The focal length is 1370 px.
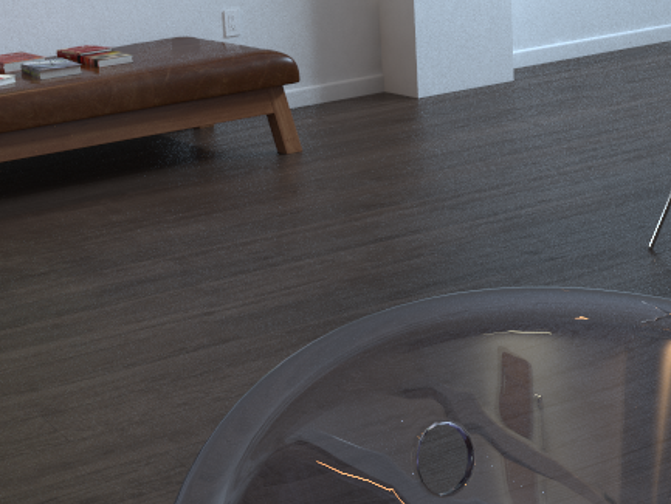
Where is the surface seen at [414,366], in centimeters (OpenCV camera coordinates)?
(4, 6, 74)

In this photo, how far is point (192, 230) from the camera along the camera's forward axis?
4755mm

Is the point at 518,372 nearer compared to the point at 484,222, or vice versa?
the point at 518,372

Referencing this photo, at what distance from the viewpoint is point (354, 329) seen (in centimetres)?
73

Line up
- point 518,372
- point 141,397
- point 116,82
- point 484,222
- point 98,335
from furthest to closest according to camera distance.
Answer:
point 116,82 → point 484,222 → point 98,335 → point 141,397 → point 518,372

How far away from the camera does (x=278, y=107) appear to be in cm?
580

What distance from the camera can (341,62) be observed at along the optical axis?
22.9ft

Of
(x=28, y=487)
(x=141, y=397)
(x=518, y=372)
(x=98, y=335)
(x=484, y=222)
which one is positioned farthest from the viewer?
(x=484, y=222)

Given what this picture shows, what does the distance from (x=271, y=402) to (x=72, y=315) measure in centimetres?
334

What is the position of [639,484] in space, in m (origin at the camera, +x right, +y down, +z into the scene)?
(0.17, 0.13, 0.80)

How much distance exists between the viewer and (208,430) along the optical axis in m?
3.12

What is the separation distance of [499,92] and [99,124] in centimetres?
234

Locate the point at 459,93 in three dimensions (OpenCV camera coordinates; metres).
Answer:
(0.61, -0.79, 6.94)

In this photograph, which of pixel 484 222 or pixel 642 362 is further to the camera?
pixel 484 222

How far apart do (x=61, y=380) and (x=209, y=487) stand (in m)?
2.90

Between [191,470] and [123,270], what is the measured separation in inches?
148

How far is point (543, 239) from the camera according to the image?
14.6 feet

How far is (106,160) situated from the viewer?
593cm

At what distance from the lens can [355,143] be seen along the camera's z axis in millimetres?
5969

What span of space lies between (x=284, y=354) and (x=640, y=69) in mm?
4279

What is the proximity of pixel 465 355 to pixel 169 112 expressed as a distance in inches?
192

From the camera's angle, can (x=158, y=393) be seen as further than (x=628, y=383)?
Yes

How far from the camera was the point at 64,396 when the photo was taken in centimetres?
335
